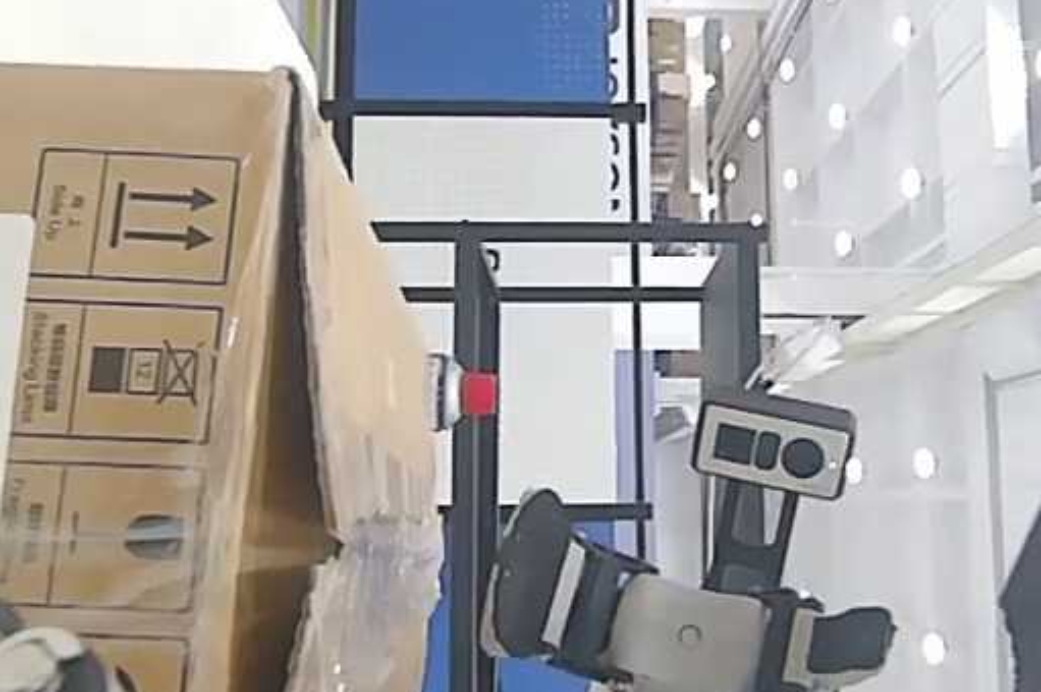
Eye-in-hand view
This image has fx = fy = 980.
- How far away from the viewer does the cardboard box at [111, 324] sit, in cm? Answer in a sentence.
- Seen from the camera, the cardboard box at [111, 324] lies at a depth of 21.7 cm.
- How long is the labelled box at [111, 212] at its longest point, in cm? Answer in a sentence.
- In the real world, the longest dimension of the labelled box at [111, 212] is about 4.6 cm.
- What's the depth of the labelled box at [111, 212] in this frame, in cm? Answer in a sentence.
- Along the camera's viewing axis, the labelled box at [111, 212] is 22.4 cm out.
